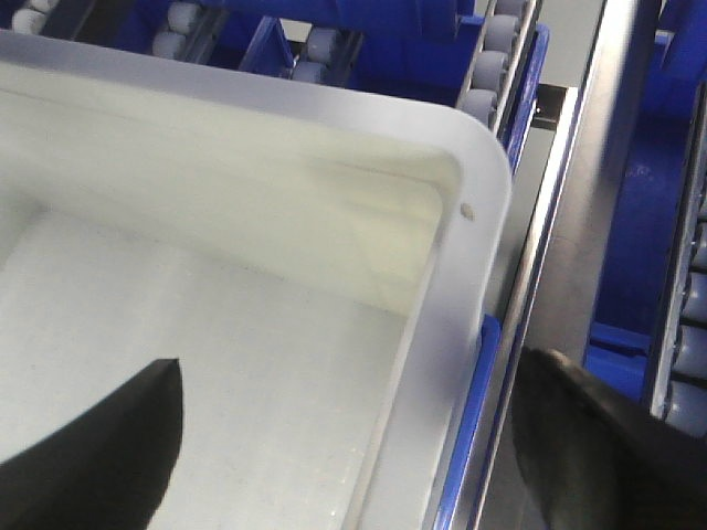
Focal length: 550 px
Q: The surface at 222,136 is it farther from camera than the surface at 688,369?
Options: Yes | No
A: No
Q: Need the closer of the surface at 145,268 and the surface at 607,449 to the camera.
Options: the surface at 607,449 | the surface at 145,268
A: the surface at 607,449
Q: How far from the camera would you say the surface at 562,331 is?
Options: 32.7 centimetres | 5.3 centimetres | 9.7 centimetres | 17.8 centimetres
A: 32.7 centimetres
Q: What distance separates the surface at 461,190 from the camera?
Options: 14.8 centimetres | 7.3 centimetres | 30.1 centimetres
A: 14.8 centimetres
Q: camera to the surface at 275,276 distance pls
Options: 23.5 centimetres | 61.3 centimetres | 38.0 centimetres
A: 38.0 centimetres
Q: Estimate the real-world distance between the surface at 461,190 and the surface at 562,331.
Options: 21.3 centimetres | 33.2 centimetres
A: 21.3 centimetres
